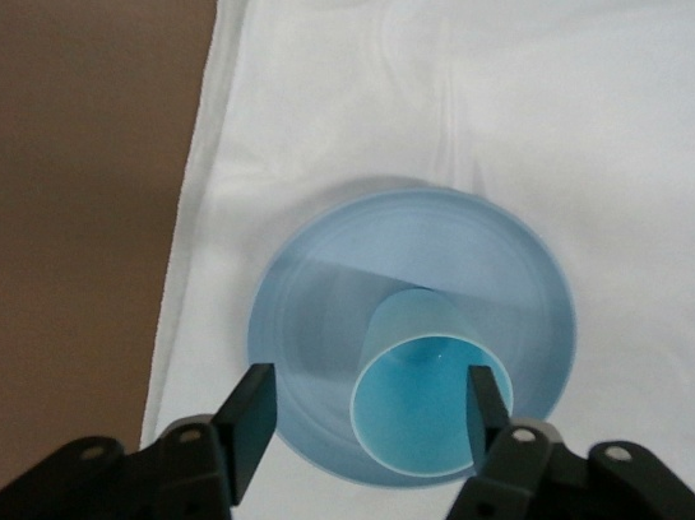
In this image, the depth of the cup at column 422, row 400 is roughly 27.4 cm.
I need to move sideways to line up with the cup at column 422, row 400, and the move is 2.2 cm to the right.
